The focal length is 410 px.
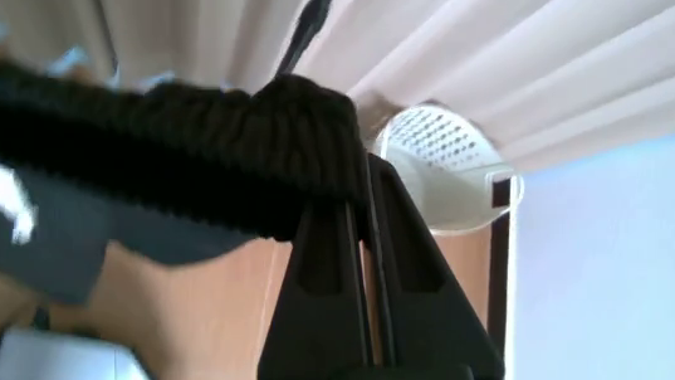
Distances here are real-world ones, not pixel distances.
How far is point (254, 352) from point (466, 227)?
72.1cm

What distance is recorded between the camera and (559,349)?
4.141ft

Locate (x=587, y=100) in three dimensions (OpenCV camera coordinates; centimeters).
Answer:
(62.0, -22.3, 102.4)

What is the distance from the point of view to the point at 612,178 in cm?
121.0

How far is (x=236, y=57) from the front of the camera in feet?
3.573

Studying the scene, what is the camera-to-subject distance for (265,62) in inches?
39.52

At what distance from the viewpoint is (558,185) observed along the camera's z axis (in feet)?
4.533

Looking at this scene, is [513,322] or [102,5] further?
[513,322]

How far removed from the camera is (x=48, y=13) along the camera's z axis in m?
0.939

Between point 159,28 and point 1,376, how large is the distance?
0.809 meters

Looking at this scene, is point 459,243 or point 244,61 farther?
point 459,243

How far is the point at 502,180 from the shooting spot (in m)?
1.323

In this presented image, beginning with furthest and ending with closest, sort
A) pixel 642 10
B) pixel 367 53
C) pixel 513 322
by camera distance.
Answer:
pixel 513 322
pixel 367 53
pixel 642 10

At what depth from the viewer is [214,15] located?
0.865 metres

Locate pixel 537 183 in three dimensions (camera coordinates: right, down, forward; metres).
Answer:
(0.710, -0.025, 1.471)

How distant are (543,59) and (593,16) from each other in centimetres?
15.5

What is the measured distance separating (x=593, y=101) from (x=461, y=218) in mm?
479

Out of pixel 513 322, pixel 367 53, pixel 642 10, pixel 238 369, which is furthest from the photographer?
pixel 513 322

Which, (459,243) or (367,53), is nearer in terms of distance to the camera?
(367,53)

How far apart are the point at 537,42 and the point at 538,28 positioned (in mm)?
49

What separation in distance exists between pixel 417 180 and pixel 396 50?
691 millimetres

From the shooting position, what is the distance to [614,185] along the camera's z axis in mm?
1202

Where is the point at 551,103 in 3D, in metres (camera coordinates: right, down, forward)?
(0.556, -0.224, 1.073)
